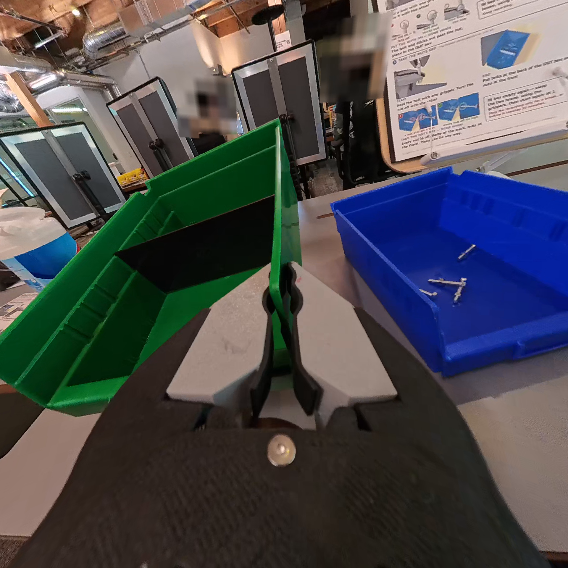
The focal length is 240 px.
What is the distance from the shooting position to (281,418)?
0.816ft

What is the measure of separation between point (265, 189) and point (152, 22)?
19.139 feet

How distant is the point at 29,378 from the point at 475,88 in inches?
26.60

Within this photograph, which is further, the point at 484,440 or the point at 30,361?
the point at 484,440

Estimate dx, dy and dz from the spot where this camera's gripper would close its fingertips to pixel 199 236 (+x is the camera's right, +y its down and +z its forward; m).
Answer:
(-0.084, -0.033, 0.086)

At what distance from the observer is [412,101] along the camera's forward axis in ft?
1.381

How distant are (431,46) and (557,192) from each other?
33.6 centimetres

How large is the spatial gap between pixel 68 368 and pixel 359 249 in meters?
0.334

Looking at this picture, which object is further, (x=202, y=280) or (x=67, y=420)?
(x=67, y=420)

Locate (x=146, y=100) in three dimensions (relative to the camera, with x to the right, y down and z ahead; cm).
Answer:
(-45.6, -60.9, 79.0)

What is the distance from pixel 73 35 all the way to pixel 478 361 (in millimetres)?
7519

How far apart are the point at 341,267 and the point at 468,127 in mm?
318

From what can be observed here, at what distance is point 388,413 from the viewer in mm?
60

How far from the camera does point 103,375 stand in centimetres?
20.5

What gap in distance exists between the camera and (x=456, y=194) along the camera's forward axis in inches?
15.63

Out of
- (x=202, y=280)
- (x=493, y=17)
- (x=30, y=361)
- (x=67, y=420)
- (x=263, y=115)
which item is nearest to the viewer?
(x=30, y=361)

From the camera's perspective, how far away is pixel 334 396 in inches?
2.57

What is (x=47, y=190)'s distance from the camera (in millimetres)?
847

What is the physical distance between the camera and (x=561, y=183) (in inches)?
18.11

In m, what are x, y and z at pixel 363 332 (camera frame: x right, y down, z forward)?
(0.028, 0.017, 0.084)

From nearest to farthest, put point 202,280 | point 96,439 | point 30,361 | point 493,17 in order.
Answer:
1. point 96,439
2. point 30,361
3. point 202,280
4. point 493,17

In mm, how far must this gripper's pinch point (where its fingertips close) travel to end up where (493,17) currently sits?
580

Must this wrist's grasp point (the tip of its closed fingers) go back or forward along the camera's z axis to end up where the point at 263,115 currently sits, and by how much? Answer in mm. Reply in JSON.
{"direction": "forward", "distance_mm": 636}

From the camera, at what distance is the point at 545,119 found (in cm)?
38.2

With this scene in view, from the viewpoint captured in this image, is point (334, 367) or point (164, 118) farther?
point (164, 118)

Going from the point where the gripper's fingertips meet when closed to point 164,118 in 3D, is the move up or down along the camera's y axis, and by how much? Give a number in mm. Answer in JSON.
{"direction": "up", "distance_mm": 549}

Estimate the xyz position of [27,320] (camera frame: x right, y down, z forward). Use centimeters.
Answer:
(-18.9, 2.7, 17.6)
